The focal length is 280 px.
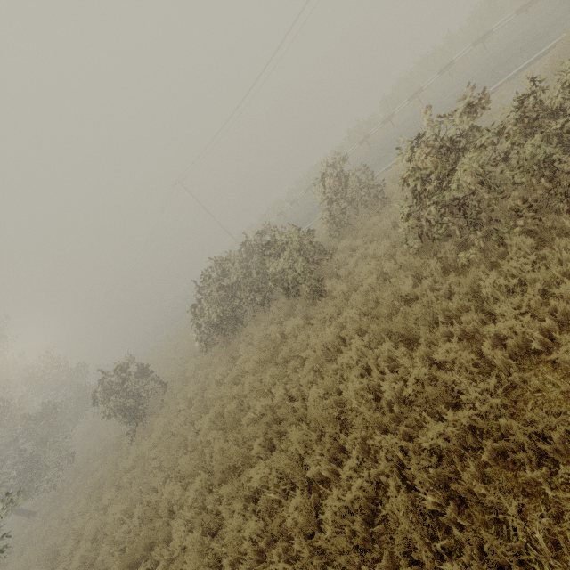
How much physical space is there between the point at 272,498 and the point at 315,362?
3164 mm

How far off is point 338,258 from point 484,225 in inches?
194

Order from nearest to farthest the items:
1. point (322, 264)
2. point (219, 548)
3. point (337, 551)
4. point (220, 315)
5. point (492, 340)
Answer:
point (337, 551)
point (492, 340)
point (219, 548)
point (322, 264)
point (220, 315)

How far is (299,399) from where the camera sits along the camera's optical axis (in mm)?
7211

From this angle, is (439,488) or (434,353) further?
(434,353)

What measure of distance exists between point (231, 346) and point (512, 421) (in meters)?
12.1

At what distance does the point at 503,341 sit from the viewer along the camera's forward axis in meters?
4.64

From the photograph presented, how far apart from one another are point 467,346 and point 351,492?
3.08 m

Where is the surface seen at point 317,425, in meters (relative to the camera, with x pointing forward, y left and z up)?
(5.78, -0.66, -2.84)

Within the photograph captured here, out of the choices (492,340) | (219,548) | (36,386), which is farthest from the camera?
(36,386)

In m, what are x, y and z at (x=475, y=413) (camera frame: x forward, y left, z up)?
(3.86, -2.58, -1.74)

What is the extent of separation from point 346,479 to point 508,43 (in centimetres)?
1974

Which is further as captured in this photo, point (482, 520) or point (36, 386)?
point (36, 386)

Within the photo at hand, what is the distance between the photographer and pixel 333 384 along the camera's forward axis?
6582 millimetres

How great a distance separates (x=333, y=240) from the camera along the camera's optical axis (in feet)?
44.3

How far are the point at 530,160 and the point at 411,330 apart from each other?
3664mm

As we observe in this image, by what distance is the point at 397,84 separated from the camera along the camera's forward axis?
86.0ft

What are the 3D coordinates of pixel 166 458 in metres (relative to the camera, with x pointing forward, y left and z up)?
(10.40, 4.34, -6.32)

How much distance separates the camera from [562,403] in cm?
363

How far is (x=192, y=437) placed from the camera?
401 inches

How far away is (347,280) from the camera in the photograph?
9742 mm

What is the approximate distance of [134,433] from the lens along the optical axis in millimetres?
14672

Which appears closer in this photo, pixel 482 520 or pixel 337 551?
pixel 482 520
